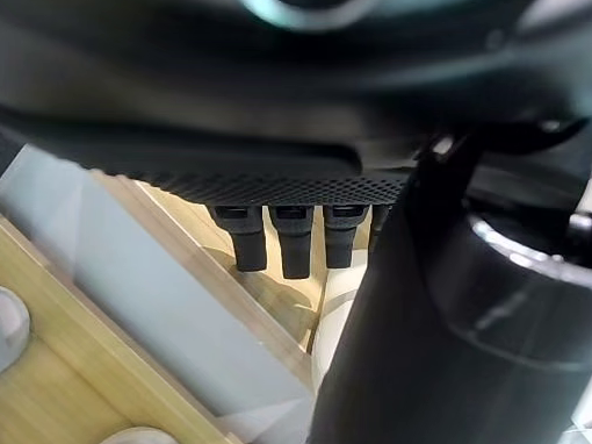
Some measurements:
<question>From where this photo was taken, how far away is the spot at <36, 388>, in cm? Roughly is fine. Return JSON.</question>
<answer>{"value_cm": 38}</answer>
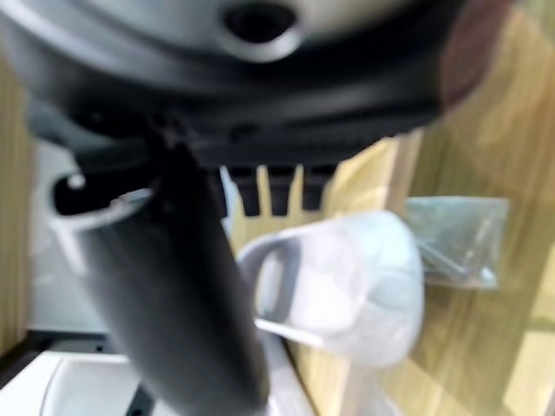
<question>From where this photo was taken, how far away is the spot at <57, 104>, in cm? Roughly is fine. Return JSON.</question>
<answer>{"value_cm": 5}</answer>
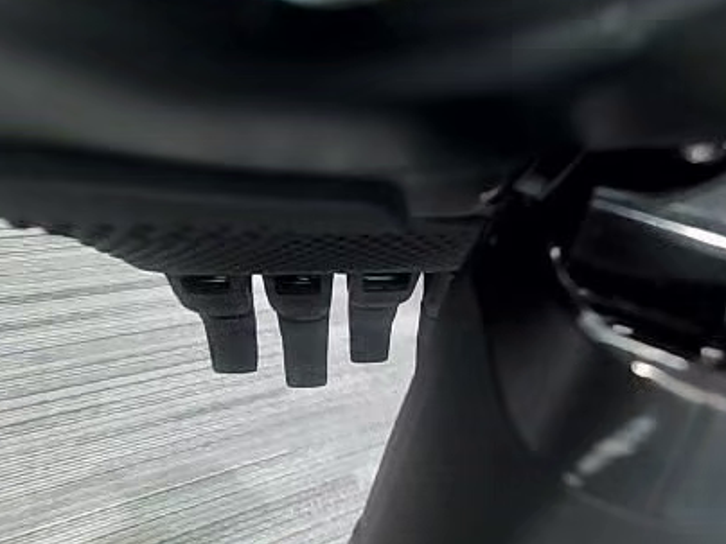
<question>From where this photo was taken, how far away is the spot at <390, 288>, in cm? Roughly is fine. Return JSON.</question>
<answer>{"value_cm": 12}</answer>
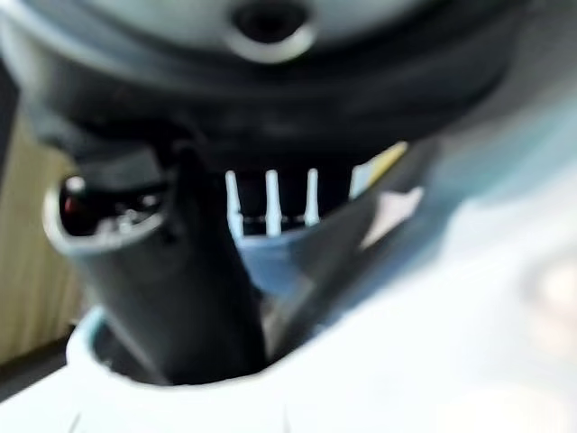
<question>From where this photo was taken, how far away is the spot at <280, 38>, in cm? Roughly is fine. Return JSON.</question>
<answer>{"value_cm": 4}</answer>
